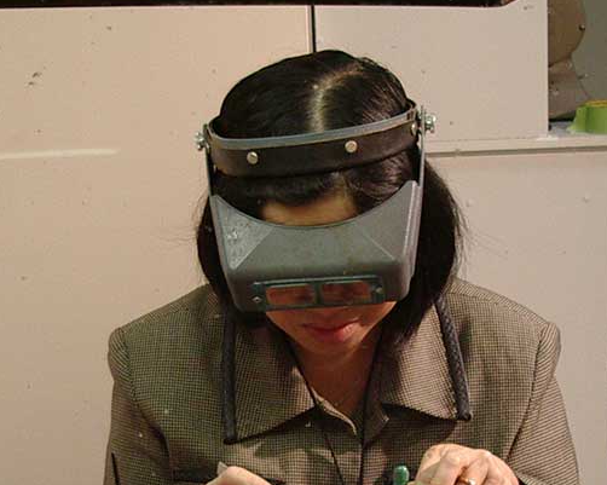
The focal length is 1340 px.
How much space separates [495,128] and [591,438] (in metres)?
0.64

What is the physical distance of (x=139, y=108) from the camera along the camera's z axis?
2324mm

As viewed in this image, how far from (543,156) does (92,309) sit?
34.8 inches

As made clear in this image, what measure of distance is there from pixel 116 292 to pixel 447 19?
30.5 inches

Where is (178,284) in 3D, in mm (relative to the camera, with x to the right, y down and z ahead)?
(-226, 77, 2428)

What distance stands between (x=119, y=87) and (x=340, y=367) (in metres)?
0.81

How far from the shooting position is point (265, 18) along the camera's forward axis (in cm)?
229

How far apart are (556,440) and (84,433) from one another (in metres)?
1.06

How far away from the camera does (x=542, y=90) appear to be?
8.21 ft

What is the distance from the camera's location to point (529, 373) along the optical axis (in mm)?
1722

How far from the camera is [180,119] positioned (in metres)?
2.34

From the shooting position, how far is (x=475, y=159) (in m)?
2.53

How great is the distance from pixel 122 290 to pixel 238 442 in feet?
2.63

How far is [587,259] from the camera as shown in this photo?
2.57m

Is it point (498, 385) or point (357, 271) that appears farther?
point (498, 385)

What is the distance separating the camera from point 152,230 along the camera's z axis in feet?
7.84

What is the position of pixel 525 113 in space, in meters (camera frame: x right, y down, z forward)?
(0.41, -0.24, 2.51)

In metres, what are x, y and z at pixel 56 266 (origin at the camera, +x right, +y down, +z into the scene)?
(-0.44, 0.04, 2.40)

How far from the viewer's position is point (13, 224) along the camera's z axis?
2.37 m

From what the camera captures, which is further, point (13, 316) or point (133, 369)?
point (13, 316)

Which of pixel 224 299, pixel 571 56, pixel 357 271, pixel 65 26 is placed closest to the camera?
pixel 357 271

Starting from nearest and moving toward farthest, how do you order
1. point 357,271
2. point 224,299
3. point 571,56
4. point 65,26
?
point 357,271, point 224,299, point 65,26, point 571,56
